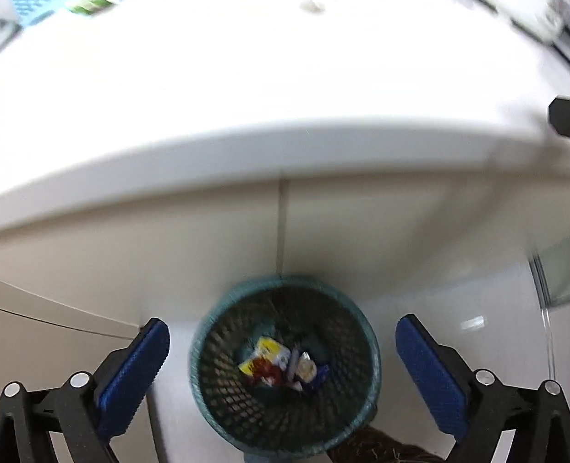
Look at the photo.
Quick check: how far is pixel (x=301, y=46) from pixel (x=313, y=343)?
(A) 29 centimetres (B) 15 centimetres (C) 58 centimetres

C

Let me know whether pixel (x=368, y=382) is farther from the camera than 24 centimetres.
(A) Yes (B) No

A

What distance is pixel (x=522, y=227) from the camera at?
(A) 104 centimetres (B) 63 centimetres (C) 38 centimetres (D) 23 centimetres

C

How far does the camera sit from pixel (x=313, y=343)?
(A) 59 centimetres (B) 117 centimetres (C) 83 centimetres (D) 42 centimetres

A

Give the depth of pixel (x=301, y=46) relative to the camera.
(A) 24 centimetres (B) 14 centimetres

B

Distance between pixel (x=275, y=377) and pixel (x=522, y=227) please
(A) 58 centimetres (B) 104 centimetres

A

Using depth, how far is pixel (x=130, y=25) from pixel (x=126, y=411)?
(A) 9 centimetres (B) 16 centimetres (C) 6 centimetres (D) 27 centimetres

D

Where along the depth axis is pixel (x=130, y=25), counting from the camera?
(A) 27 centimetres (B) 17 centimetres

B

